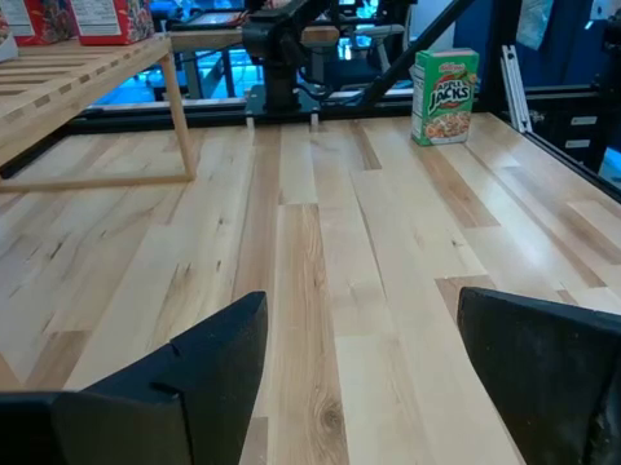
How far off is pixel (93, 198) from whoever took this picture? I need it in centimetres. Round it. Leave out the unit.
50

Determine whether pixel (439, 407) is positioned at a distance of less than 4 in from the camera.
no

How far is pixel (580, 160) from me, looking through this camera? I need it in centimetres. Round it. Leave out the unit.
77

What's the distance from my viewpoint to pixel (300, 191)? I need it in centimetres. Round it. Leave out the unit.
49

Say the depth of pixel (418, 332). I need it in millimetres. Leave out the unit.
295

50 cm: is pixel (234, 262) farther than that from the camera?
no

